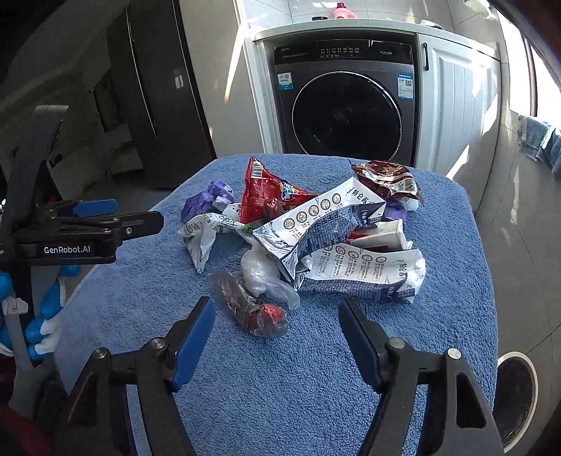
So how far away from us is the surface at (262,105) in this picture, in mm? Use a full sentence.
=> The surface at (262,105) lies at roughly 852 mm from the camera.
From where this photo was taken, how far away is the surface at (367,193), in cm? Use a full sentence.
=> The surface at (367,193) sits 20.7 cm from the camera.
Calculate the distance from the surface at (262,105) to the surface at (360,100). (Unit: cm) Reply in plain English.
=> Straight-line distance, the surface at (262,105) to the surface at (360,100): 44.2 cm.
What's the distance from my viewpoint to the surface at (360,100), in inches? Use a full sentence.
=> The surface at (360,100) sits 26.2 in from the camera.
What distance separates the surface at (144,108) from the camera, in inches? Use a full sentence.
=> The surface at (144,108) lies at roughly 43.9 in from the camera.
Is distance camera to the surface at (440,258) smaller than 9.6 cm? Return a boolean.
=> False
